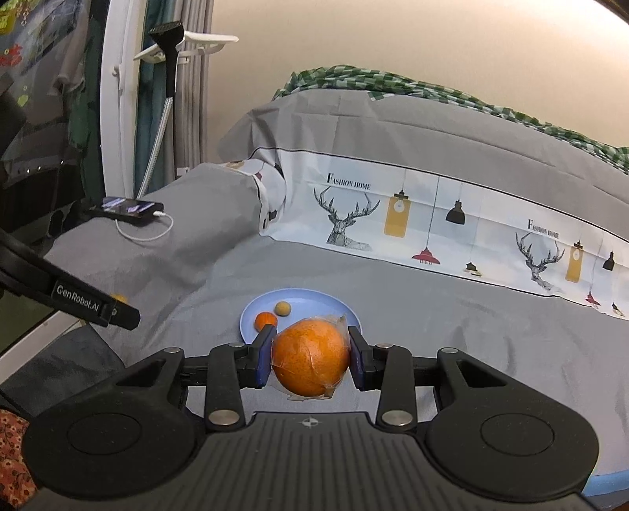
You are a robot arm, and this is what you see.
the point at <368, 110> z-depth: 75.6 centimeters
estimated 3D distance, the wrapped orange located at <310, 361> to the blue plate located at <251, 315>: 39.9 centimeters
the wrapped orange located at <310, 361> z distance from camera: 10.8 centimeters
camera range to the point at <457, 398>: 6.1 centimeters
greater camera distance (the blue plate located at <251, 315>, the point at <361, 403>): The blue plate located at <251, 315>
